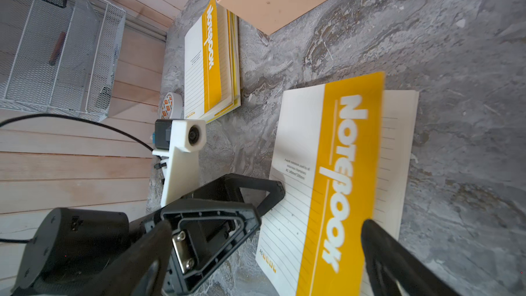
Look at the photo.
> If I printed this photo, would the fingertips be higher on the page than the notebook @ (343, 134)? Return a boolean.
False.
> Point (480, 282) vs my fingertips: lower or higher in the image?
Lower.
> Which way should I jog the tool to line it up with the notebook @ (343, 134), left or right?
Right.
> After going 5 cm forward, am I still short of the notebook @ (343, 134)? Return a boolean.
True
